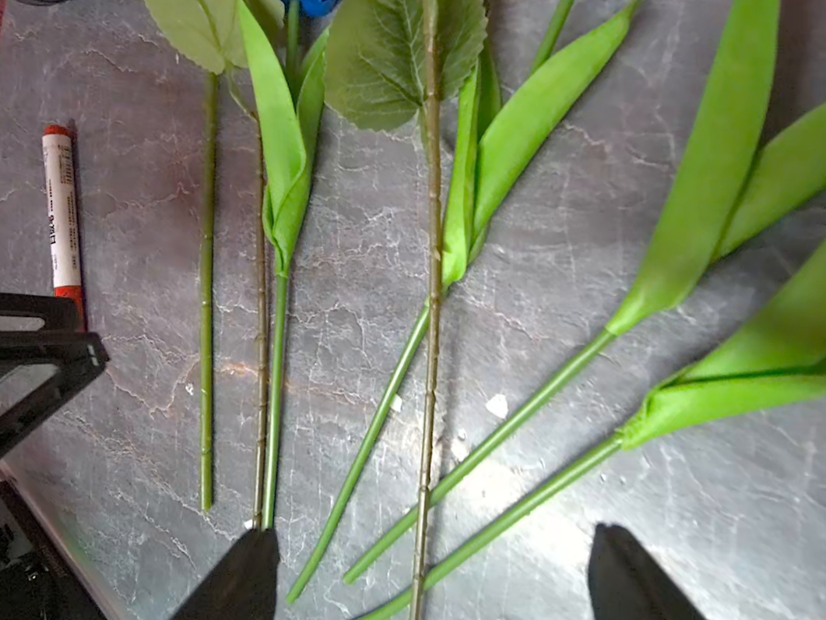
How far must I push the gripper forward so the fingertips line up with the stem seen at (588, 462)? In mm, please.

70 millimetres

gap between jaw tips and the red-capped marker? In mm, please.

393 millimetres

Is the stem seen at (588, 462) sitting left or right of the fingertips?

right

